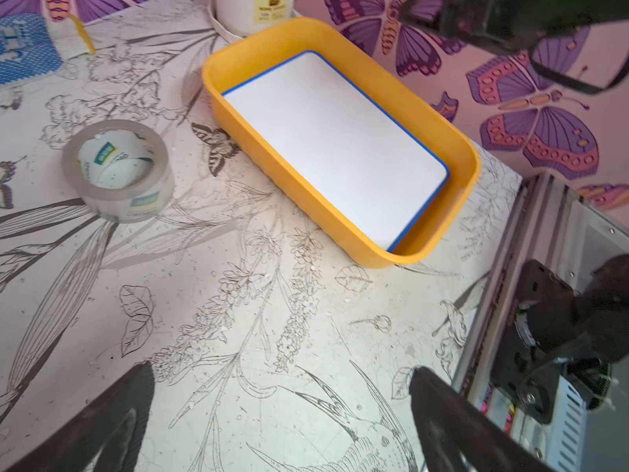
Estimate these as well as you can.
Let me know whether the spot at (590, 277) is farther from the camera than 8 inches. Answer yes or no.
Yes
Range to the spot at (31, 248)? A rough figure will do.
Around 10 inches.
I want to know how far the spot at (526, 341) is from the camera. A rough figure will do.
I'd estimate 15 inches.
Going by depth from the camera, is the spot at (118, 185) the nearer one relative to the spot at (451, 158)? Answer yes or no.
Yes
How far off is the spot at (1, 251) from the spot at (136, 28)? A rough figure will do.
The distance is about 15 inches.
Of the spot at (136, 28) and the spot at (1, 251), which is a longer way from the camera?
The spot at (136, 28) is more distant.
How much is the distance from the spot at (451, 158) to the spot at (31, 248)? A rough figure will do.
Around 22 inches, point to point.
